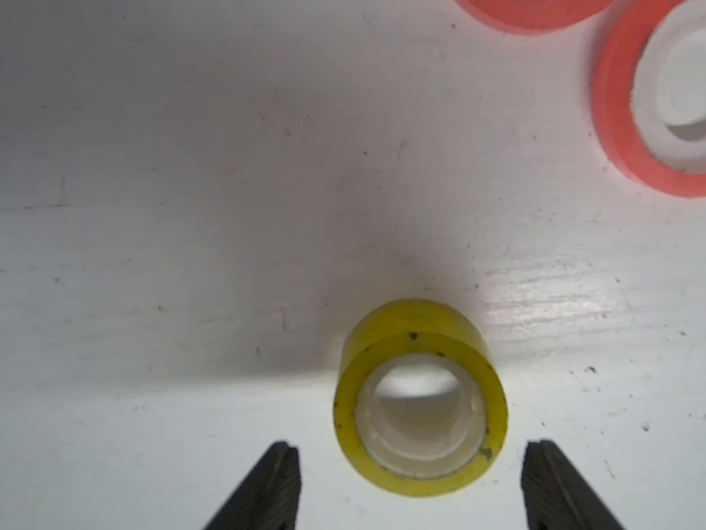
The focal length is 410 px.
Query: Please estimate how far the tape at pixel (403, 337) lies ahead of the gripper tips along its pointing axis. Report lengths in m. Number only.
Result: 0.015
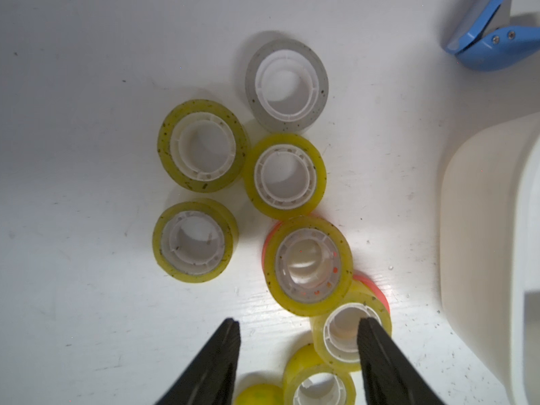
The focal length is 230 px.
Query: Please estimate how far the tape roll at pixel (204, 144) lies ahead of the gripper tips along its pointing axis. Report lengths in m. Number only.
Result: 0.078
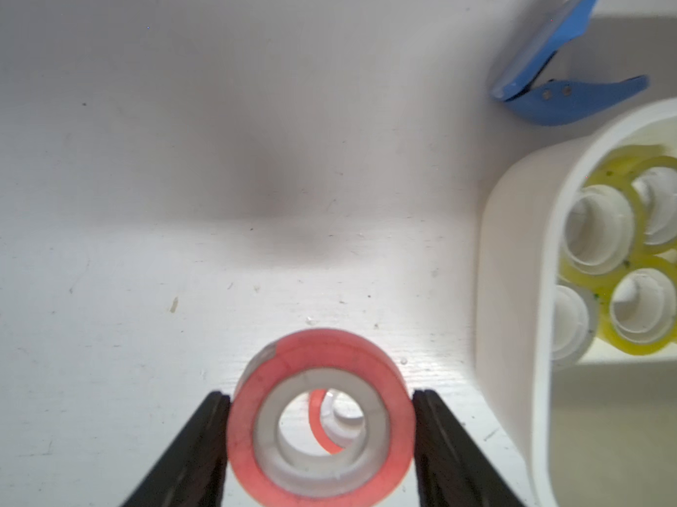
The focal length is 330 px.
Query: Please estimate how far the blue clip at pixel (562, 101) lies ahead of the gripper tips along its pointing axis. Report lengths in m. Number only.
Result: 0.094
